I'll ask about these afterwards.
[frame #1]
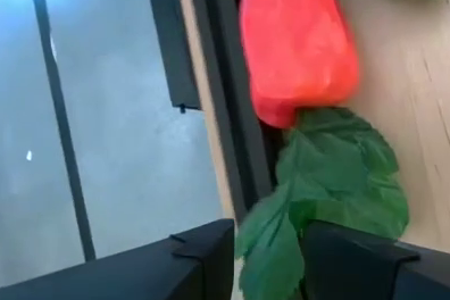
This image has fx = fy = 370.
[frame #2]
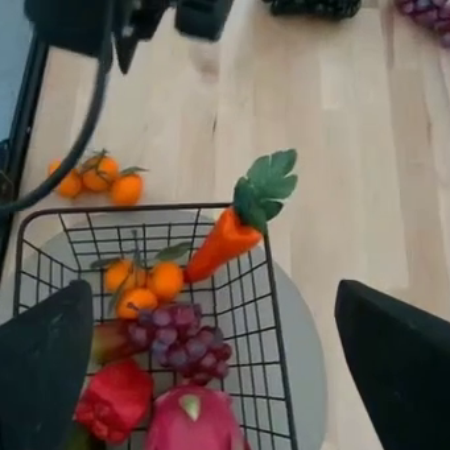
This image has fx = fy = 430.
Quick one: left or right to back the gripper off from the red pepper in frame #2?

right

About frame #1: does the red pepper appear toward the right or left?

right

